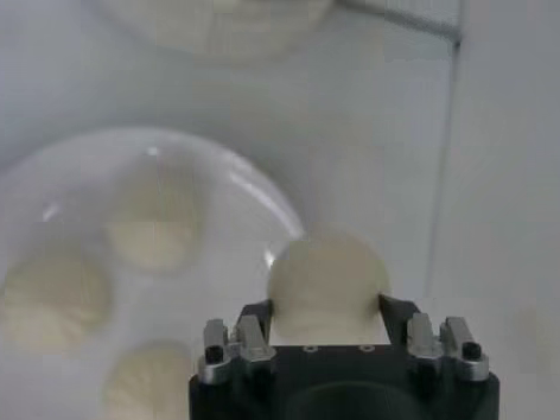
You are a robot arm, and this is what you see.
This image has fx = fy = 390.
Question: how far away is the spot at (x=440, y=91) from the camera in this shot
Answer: 49.5 centimetres

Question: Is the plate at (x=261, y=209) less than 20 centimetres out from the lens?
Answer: no

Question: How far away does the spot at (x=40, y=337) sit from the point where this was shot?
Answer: 33.3 centimetres

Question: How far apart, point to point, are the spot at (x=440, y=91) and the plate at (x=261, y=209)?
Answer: 29.3 centimetres

